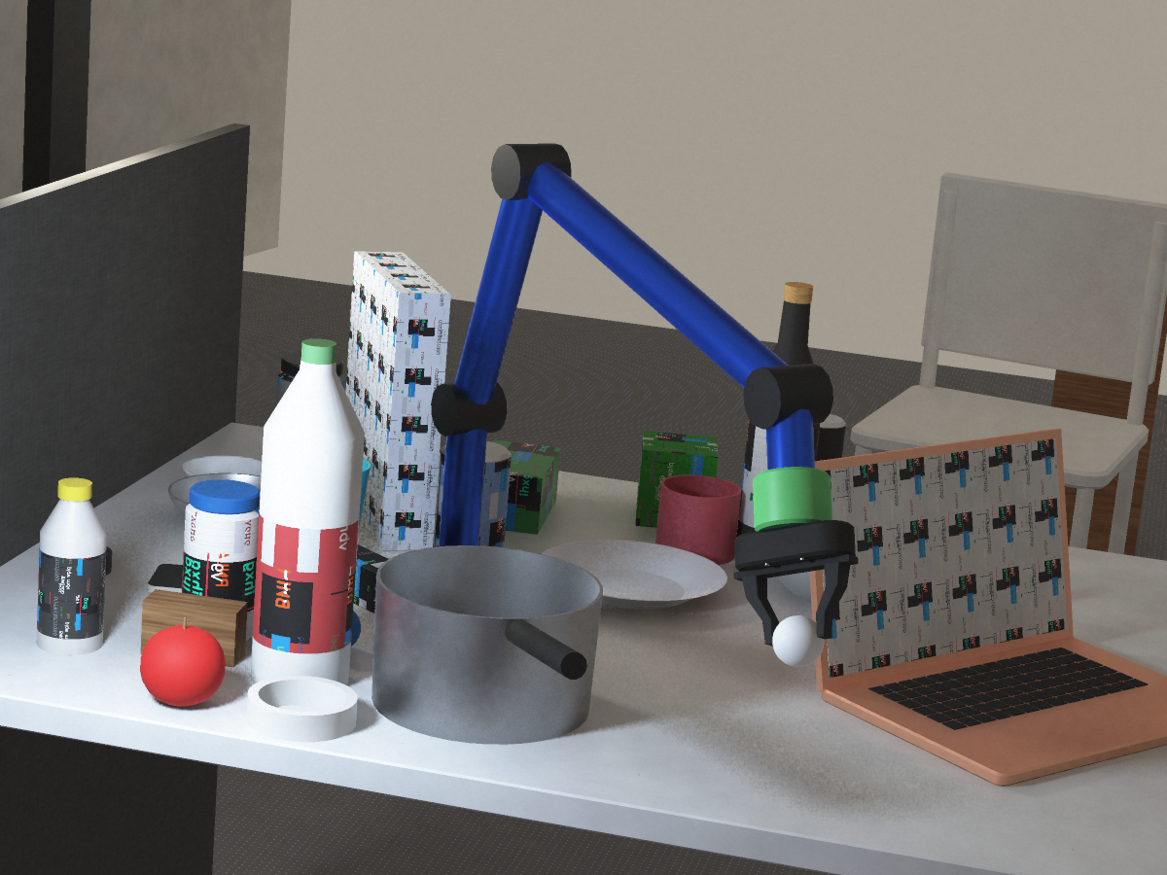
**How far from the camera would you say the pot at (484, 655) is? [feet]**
Around 7.2 feet

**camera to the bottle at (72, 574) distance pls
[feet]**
Around 7.6 feet

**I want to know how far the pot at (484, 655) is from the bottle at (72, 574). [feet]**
Around 1.3 feet

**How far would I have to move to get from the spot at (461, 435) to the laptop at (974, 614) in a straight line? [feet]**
Around 1.7 feet

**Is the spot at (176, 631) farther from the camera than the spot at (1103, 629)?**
No

